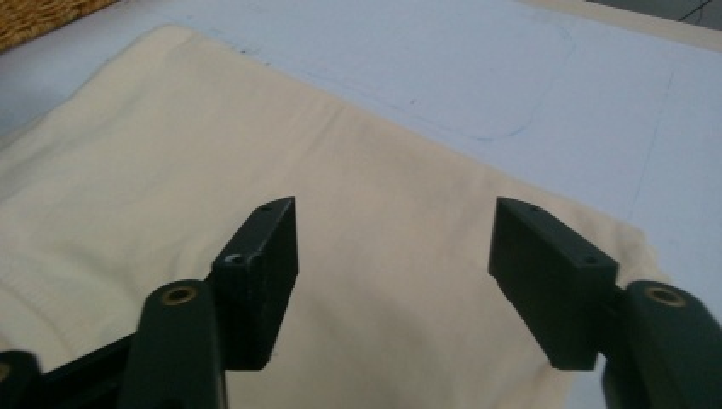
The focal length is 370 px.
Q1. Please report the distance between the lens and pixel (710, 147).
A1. about 225 millimetres

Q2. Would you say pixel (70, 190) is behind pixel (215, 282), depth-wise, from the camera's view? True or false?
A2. true

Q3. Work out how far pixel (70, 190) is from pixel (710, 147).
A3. about 387 millimetres

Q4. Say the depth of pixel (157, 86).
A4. about 282 millimetres

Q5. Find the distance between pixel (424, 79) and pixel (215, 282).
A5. about 244 millimetres

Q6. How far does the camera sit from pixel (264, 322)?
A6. about 74 millimetres

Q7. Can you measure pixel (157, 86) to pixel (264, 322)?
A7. about 274 millimetres

